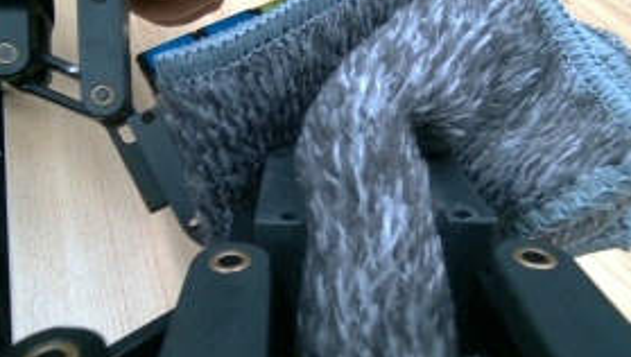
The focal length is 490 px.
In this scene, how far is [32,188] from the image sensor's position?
9.10 inches

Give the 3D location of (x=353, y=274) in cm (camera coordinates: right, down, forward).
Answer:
(0.5, 1.3, 6.7)

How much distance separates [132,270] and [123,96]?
0.121 metres

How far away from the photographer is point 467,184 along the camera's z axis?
8.1 centimetres

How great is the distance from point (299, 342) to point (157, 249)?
163 millimetres

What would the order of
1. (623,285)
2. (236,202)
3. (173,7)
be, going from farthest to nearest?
(623,285) → (173,7) → (236,202)

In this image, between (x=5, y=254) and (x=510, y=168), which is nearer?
(x=510, y=168)

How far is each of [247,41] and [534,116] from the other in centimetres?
5.1

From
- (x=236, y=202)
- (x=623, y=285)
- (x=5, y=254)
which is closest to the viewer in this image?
(x=236, y=202)

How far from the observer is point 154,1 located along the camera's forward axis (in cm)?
17.0

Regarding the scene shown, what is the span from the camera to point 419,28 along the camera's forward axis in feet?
0.265

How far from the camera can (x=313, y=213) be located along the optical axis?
74 millimetres

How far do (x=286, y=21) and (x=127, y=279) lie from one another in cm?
16.3

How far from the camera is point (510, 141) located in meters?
0.087

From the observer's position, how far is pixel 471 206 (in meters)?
0.076

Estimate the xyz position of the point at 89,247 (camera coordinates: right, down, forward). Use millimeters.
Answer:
(-99, 30, 216)

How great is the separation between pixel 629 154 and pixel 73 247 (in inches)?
8.23

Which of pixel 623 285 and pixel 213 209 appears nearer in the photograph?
pixel 213 209

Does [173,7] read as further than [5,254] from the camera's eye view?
No

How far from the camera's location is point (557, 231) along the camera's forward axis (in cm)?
8.7

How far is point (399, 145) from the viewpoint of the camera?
0.074 metres

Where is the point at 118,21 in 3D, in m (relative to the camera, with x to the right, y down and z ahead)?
(-0.046, -0.037, 0.111)
